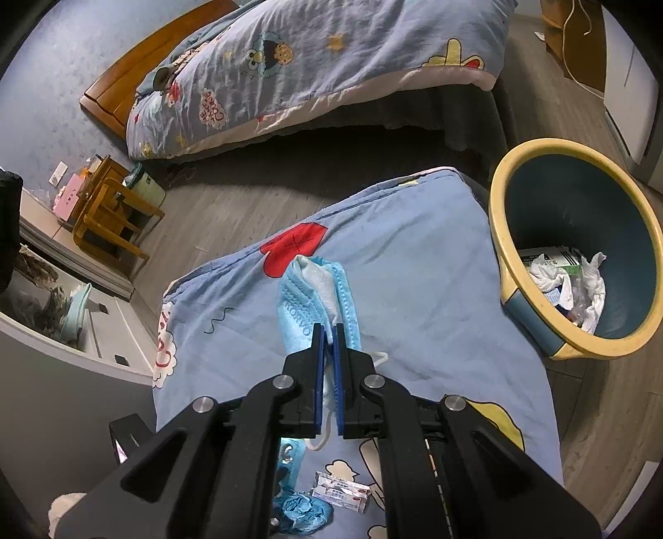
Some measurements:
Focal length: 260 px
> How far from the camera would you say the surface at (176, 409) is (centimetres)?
28.6 cm.
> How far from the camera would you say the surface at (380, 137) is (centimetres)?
68.8 cm.
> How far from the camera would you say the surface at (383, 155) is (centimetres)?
65.1 cm.
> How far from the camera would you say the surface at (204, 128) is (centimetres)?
72.0 cm.
